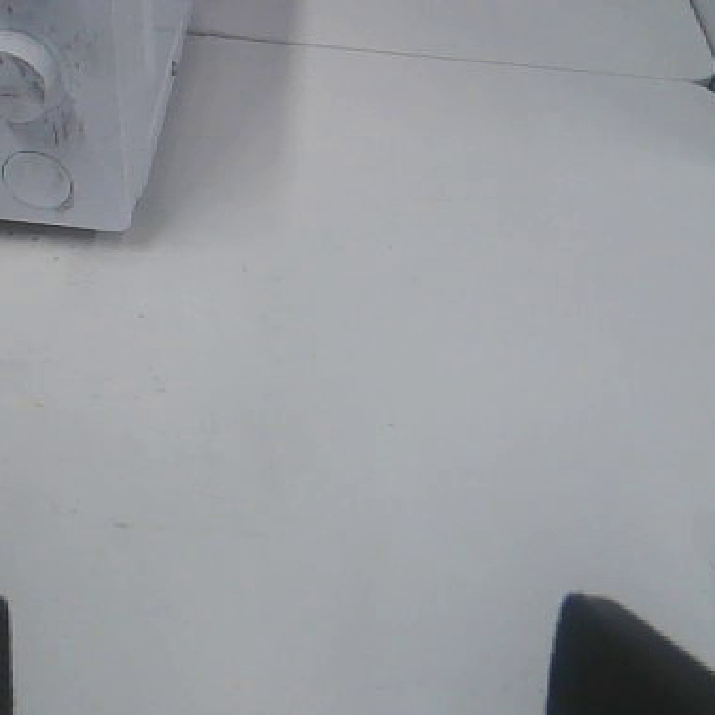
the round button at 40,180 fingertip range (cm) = 42.4
